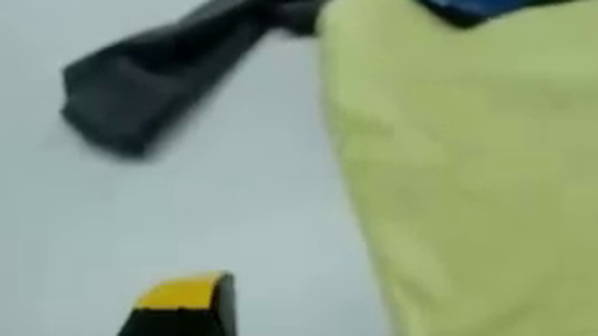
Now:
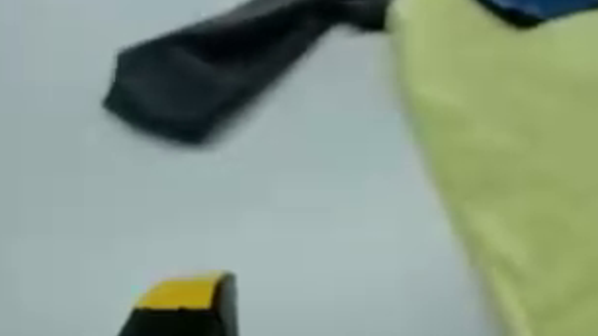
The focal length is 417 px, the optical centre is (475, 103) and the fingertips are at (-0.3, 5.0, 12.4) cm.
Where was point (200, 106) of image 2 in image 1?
[139, 117]
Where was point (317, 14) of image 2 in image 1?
[252, 19]
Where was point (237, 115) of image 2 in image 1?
[176, 125]
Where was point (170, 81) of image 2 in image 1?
[114, 91]
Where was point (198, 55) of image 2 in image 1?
[140, 65]
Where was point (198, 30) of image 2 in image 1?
[140, 39]
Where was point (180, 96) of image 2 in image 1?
[122, 107]
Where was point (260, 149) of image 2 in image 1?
[200, 159]
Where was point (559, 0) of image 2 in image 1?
out of view
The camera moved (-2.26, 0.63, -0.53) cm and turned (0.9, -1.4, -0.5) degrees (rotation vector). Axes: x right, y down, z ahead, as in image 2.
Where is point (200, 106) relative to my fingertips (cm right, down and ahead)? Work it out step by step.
Same point in image 1: (139, 117)
Lens distortion: too large to triangulate
Estimated depth ≈ 21.5 cm
Right of the camera ≈ -16.9 cm
Down from the camera ≈ 0.2 cm
Offset = (right, down, depth) - fingertips = (-16.9, 0.2, 21.5) - (-0.3, 5.0, 12.4) = (-16.6, -4.8, 9.1) cm
Between the fingers? no
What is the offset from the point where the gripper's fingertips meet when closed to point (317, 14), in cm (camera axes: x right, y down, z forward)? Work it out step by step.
Same point in image 1: (252, 19)
Lens distortion: too large to triangulate
Estimated depth ≈ 28.2 cm
Right of the camera ≈ -11.4 cm
Down from the camera ≈ -6.5 cm
Offset = (right, down, depth) - fingertips = (-11.4, -6.5, 28.2) - (-0.3, 5.0, 12.4) = (-11.1, -11.5, 15.8) cm
Between the fingers? no
